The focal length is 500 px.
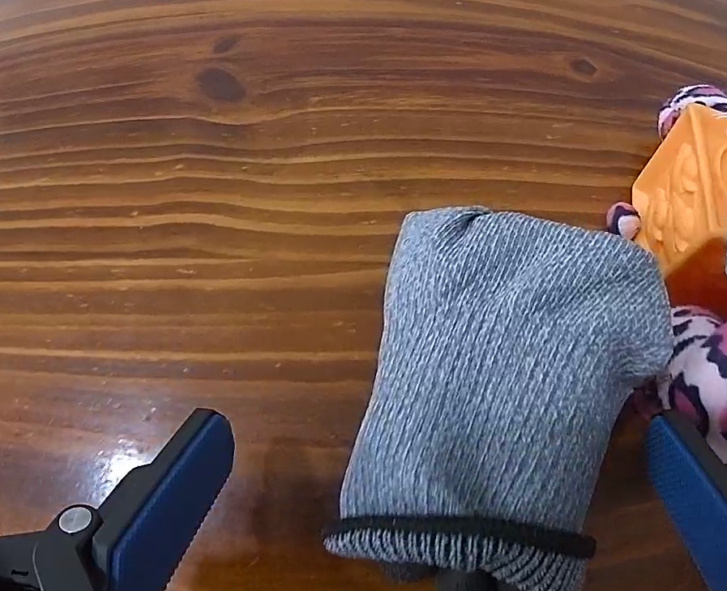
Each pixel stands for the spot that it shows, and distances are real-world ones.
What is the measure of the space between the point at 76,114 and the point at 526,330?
0.21 metres

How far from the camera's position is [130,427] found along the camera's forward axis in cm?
14.0

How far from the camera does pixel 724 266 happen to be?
0.381 ft

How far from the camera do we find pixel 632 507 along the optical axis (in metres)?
0.13

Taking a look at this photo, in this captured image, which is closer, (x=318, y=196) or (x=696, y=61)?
(x=318, y=196)

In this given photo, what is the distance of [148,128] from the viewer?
19.0 centimetres

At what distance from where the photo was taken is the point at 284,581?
0.12 meters

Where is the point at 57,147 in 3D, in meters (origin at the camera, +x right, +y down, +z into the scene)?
(-0.140, -0.063, 0.187)

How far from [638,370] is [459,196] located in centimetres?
9.8

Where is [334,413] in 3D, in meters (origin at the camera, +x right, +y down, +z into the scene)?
(-0.009, 0.035, 0.144)

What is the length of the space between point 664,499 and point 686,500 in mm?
12

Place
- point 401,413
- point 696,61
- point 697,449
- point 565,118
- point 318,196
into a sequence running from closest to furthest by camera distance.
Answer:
1. point 697,449
2. point 401,413
3. point 318,196
4. point 565,118
5. point 696,61

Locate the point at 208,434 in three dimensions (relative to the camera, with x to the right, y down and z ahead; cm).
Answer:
(-3.6, 3.1, 10.7)

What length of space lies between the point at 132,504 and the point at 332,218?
0.12 m

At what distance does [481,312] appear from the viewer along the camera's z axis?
0.11 m

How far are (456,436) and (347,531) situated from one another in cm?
3.3

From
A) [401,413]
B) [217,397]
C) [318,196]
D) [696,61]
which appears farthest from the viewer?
[696,61]

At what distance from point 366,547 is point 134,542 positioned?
0.05 m

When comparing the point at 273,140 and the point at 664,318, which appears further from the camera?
the point at 273,140

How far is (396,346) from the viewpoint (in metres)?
0.12

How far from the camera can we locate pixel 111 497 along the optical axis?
0.08 m

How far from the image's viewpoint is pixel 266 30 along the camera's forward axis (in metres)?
0.22

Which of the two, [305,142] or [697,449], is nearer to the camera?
[697,449]
